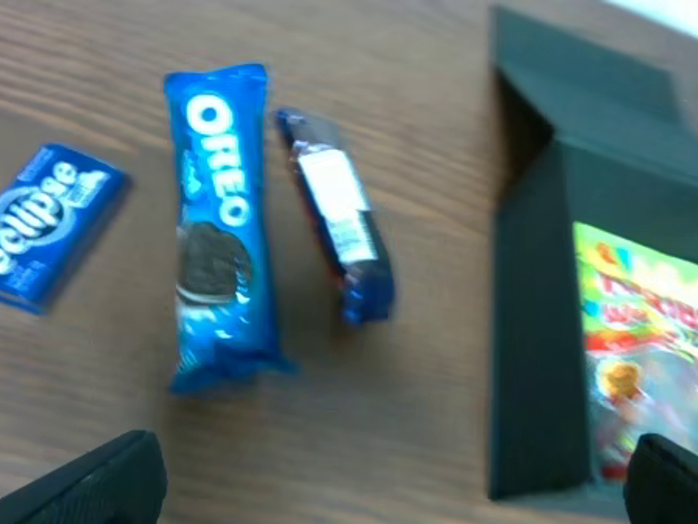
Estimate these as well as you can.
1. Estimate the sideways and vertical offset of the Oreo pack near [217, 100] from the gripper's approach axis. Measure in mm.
Move 93 millimetres to the left and 40 millimetres up.
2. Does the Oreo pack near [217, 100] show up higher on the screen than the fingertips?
Yes.
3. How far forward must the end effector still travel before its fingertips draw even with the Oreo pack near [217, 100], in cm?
21.2 centimetres along the approach axis.
